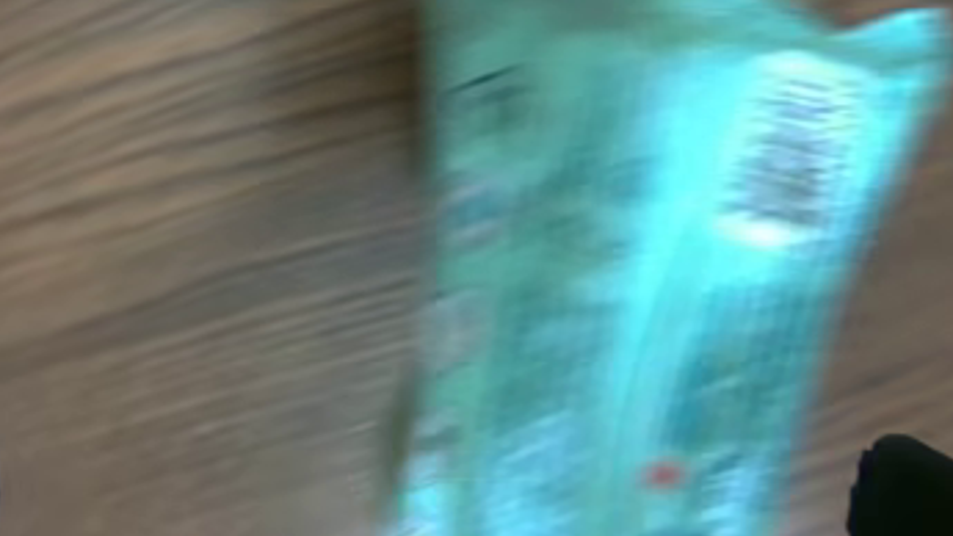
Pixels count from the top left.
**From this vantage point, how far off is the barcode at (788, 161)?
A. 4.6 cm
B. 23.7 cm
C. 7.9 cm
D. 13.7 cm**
D.

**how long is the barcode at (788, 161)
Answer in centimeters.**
3.0 cm.

